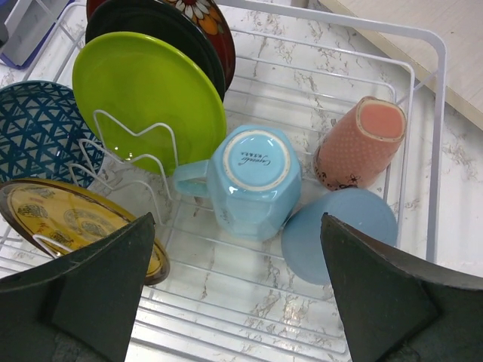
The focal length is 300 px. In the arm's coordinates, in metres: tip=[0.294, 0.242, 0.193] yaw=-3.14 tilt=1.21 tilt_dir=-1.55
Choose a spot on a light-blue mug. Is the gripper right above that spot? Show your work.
Light-blue mug: pixel (252, 173)
Where the gripper would land: (245, 256)
Error right in the picture ≈ 0.008 m
Error up in the picture ≈ 0.044 m
Picture right, in the arm's axes = (cos(yaw), sin(yaw)) = (cos(-3.14), sin(-3.14)) = (-1.000, -0.002)
Picture up, in the arm's axes = (-sin(yaw), cos(yaw)) = (0.002, -1.000)
Move = error right × picture right + error up × picture up = 0.008 × (-1.000, -0.002) + 0.044 × (0.002, -1.000) = (-0.008, -0.044) m
Target = tip + move = (0.294, 0.242) + (-0.008, -0.044) = (0.286, 0.198) m
Length of the move = √((-0.008)² + (-0.044)²) = 0.045 m
Lined up (within 0.02 m)? 0.045 ≥ 0.02, so no
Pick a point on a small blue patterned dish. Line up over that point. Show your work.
Small blue patterned dish: pixel (42, 124)
Where the gripper would land: (245, 256)
Error right in the picture ≈ -0.182 m
Error up in the picture ≈ 0.109 m
Picture right, in the arm's axes = (cos(yaw), sin(yaw)) = (cos(-3.14), sin(-3.14)) = (-1.000, -0.002)
Picture up, in the arm's axes = (-sin(yaw), cos(yaw)) = (0.002, -1.000)
Move = error right × picture right + error up × picture up = -0.182 × (-1.000, -0.002) + 0.109 × (0.002, -1.000) = (0.182, -0.109) m
Target = tip + move = (0.294, 0.242) + (0.182, -0.109) = (0.476, 0.133) m
Length of the move = √(0.182² + (-0.109)²) = 0.212 m
Lined up before moving (within 0.02 m)? 0.212 ≥ 0.02, so no
